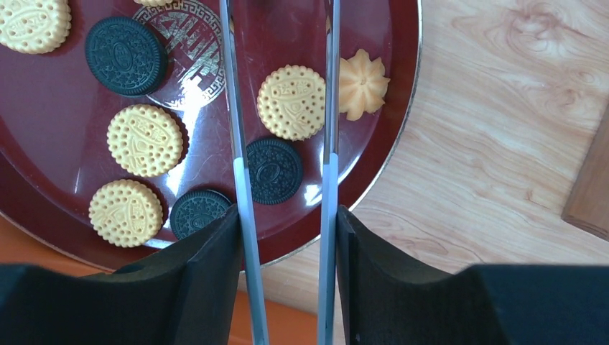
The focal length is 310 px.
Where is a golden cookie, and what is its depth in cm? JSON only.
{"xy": [126, 210], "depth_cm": 21.1}
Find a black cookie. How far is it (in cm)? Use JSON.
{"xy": [273, 159], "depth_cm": 20.7}
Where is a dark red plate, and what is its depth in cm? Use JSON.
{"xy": [57, 107], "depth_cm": 20.3}
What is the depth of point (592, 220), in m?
0.22
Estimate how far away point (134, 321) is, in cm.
5.4
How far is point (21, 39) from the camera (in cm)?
18.4
